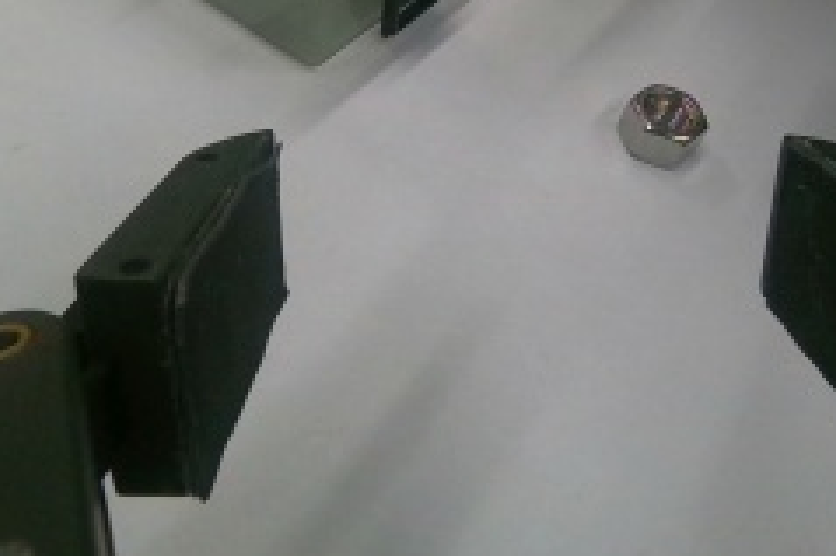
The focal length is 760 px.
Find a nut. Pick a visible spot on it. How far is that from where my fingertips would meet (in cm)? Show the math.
Where the fingertips would meet: pixel (515, 188), depth ≈ 11.2 cm
Nut: pixel (662, 124), depth ≈ 20.8 cm
Ahead = object depth - fingertip depth = 20.8 - 11.2 = 9.6 cm
Right of the fingertips ≈ 4.9 cm
Down from the fingertips ≈ -1.6 cm
Straight-line distance = √(ahead² + right² + down²) = √(9.6² + 4.9² + (-1.6)²) = 10.9 cm
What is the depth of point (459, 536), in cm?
14.5
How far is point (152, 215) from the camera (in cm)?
7.9
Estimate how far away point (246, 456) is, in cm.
14.8
